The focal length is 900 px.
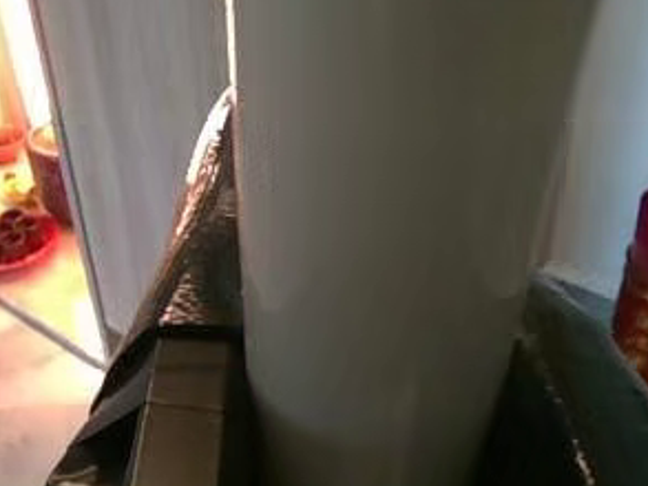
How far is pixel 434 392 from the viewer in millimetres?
66

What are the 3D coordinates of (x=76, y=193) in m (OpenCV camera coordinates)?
(-0.276, -0.056, 0.996)

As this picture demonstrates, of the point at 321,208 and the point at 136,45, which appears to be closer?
the point at 321,208

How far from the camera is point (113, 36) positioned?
32.28 inches

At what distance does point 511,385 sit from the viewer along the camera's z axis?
2.79 inches

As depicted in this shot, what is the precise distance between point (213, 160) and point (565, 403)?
0.167ft

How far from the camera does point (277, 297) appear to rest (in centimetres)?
6.4

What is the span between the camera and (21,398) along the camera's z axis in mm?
1142

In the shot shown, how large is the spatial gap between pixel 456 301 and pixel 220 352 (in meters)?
0.020

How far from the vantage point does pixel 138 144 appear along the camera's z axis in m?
0.877

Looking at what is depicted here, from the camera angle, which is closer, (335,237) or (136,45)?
(335,237)

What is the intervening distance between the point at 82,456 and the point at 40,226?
1.374 metres

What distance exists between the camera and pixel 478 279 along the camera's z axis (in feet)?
0.202

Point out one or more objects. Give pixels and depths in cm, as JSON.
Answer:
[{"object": "broom handle", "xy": [346, 140], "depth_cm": 5.7}]

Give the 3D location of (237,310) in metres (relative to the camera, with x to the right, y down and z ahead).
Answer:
(-0.007, 0.006, 0.075)

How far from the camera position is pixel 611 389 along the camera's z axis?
6.6 cm

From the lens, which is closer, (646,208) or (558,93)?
(558,93)

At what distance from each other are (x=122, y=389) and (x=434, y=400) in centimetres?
2.4
